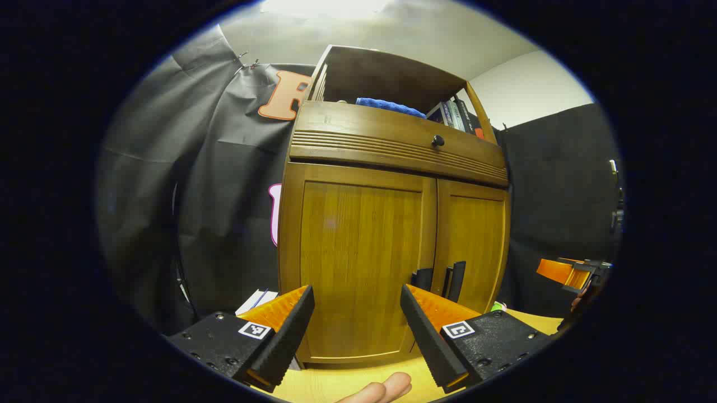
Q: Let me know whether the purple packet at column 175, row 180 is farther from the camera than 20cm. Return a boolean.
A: No purple packet in this image
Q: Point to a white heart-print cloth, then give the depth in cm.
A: Not in frame
